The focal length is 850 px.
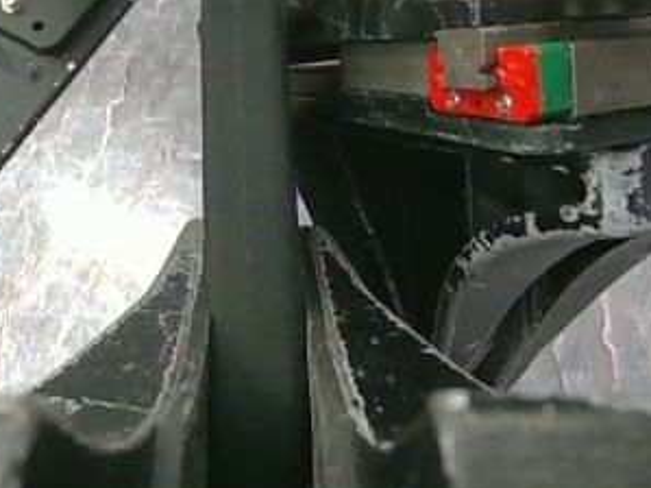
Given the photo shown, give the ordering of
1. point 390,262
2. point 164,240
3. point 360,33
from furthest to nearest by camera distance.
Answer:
point 164,240
point 390,262
point 360,33

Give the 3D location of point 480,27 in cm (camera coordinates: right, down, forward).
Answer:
(1.6, -2.3, 8.9)

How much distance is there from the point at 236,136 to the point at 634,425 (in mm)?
84

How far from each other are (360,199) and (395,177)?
1.1cm

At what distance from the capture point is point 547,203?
10.3 centimetres

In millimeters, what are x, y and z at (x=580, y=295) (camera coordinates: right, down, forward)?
(45, 9, 155)

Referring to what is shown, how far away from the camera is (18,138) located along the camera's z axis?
1.316 ft

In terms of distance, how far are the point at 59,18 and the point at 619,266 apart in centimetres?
34.3

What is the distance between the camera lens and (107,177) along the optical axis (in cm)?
39.6

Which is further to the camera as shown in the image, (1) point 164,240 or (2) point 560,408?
(1) point 164,240

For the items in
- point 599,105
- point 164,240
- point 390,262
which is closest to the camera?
point 599,105

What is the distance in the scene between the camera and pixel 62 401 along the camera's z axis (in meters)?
0.081

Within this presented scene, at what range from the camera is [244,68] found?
11.7 centimetres

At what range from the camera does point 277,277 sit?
0.109 m

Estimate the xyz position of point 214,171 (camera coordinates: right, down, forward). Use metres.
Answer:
(-0.015, -0.010, 0.112)

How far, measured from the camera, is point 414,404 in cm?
8.2

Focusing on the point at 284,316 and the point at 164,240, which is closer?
the point at 284,316

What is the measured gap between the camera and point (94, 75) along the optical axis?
1.360 ft

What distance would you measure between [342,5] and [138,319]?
5.1 centimetres

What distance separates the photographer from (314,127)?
0.168m

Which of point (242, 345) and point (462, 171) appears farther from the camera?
point (462, 171)

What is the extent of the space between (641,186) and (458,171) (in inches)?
1.83

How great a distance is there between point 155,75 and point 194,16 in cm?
4.0
